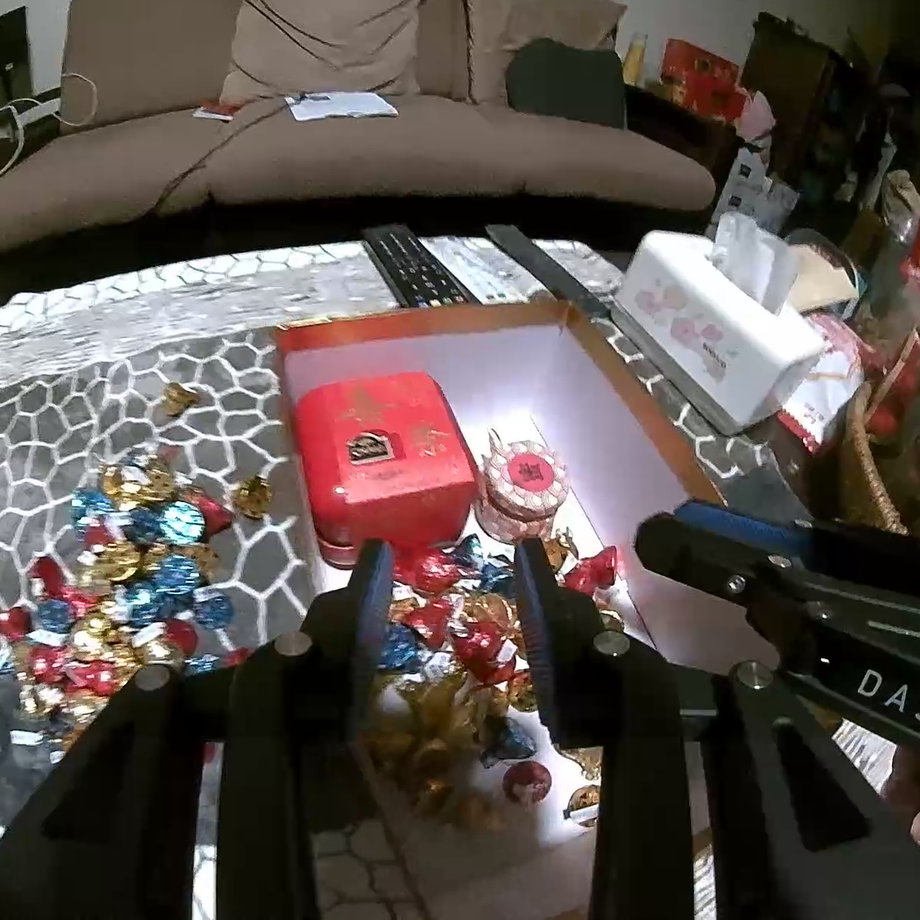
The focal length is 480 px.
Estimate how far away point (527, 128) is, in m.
0.943
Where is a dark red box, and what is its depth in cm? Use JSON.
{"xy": [388, 467], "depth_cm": 20.0}
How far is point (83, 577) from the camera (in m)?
0.175
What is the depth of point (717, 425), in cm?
34.3
